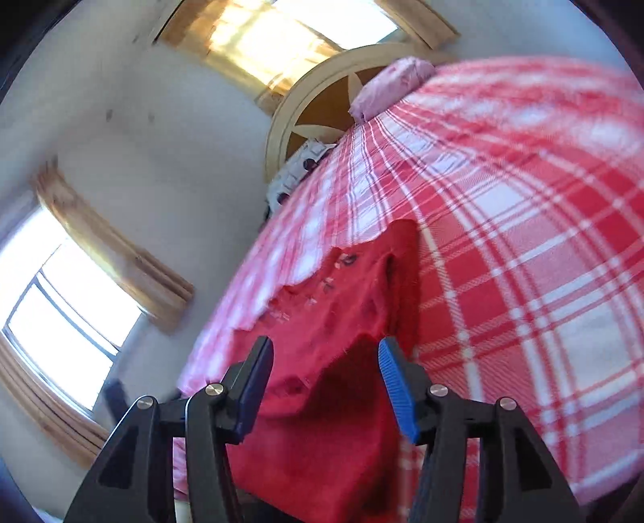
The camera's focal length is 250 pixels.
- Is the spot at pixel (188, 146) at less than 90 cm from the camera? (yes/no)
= No.
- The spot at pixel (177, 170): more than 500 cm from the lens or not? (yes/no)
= No.
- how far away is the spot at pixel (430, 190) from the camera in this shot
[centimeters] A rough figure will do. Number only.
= 32
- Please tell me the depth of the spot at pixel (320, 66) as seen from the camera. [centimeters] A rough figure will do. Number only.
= 134
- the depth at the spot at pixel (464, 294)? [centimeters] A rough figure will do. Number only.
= 18
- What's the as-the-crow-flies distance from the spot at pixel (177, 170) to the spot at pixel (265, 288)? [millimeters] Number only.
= 2381
